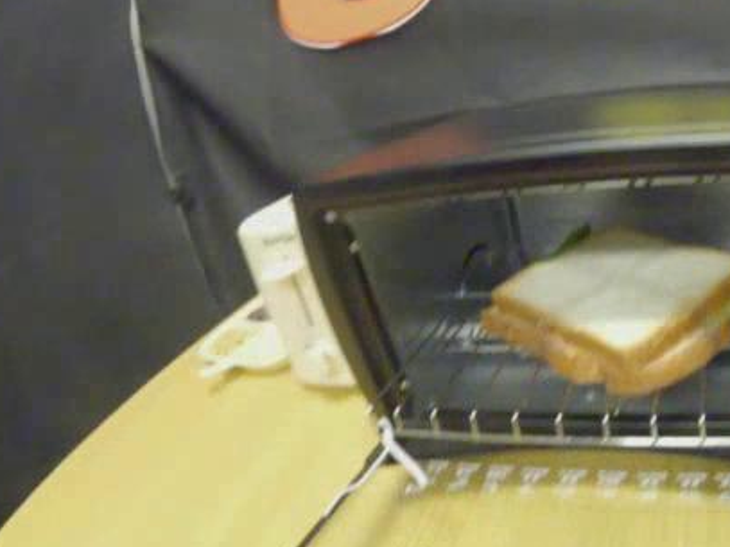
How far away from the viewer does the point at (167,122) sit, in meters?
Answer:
0.999 meters.
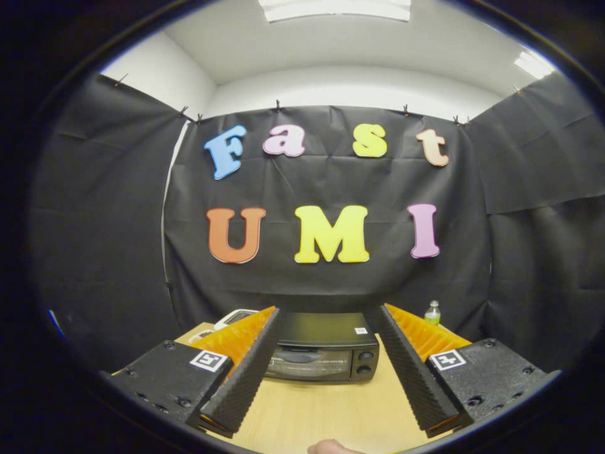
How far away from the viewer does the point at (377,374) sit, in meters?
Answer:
0.413 meters.
